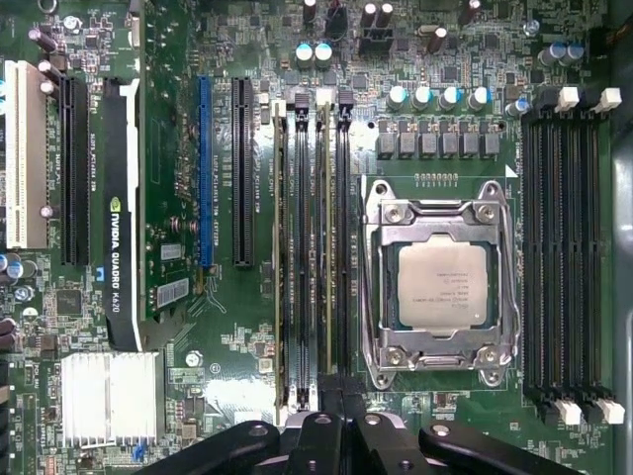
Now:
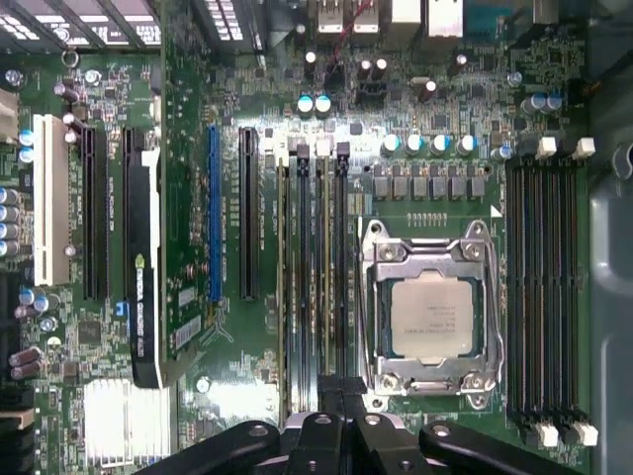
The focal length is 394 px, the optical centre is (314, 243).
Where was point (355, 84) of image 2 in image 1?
[358, 33]
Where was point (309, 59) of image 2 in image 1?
[308, 3]
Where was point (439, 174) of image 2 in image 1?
[449, 130]
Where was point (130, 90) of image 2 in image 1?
[113, 39]
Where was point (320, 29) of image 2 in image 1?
out of view
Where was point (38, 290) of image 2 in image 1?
[12, 256]
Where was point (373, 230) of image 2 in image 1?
[378, 190]
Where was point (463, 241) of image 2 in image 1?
[476, 203]
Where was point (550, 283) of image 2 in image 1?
[570, 249]
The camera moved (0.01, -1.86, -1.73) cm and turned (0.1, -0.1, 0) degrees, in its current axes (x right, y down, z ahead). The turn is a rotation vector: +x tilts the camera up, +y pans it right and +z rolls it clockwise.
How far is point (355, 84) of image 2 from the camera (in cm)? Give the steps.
In image 1: (358, 33)
Lens distortion: small
With the camera's turn undone = (358, 33) rotated by (-0.1, 0.1, 0) degrees = (359, 34)
Parallax in y = 34 − 84 = -50 px
Pixels from centre = 34 − 243 = -209 px
Depth = (focal length × move down − pixels from centre × move ahead) ÷ parallax = (394 × (-1.86) − (-209) × (-1.73)) ÷ (-50) = (-732.84 − 361.57) ÷ (-50) = -1094.41 ÷ (-50) = 21.9 cm
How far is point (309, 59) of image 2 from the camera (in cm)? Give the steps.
In image 1: (308, 3)
Lens distortion: small
With the camera's turn undone = (308, 3) rotated by (-0.1, 0.1, 0) degrees = (309, 4)
Parallax in y = 4 − 59 = -55 px
Pixels from centre = 4 − 243 = -239 px
Depth = (focal length × move down − pixels from centre × move ahead) ÷ parallax = (394 × (-1.86) − (-239) × (-1.73)) ÷ (-55) = (-732.84 − 413.47) ÷ (-55) = -1146.31 ÷ (-55) = 20.8 cm
